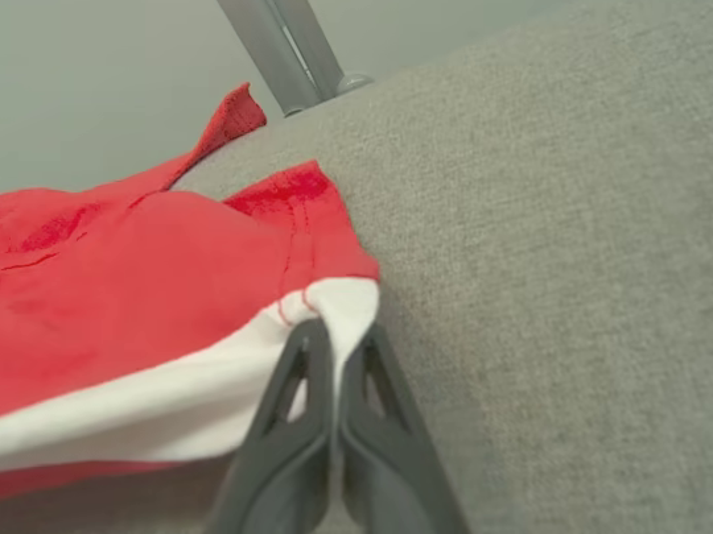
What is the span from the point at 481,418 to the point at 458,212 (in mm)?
72

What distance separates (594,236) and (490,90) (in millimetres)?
101

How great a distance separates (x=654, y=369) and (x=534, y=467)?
0.101 ft

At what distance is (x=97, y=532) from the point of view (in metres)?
0.158

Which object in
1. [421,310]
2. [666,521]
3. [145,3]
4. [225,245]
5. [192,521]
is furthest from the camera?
[145,3]

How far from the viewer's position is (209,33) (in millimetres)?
610

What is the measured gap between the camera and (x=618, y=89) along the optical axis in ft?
0.685

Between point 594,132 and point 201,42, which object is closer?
point 594,132

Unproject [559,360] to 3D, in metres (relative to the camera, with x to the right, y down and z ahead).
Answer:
(0.043, 0.020, 0.140)

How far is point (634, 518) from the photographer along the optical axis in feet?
0.364

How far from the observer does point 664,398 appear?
0.125 m

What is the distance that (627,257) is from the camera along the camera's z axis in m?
0.154

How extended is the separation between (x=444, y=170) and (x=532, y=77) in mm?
58

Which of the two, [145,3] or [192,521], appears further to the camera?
[145,3]

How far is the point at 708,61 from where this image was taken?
0.656 ft

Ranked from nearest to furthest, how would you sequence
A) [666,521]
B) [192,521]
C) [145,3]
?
1. [666,521]
2. [192,521]
3. [145,3]

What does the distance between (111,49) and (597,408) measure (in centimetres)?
62.3

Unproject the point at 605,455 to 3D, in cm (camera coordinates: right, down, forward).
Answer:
(4.6, 3.5, 12.1)

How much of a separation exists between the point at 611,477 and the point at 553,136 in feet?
0.377

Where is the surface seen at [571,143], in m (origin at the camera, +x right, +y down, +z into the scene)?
(0.063, -0.036, 0.196)

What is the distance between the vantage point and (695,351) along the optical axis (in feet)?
0.424

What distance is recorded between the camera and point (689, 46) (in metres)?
0.212

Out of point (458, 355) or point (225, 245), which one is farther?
point (225, 245)
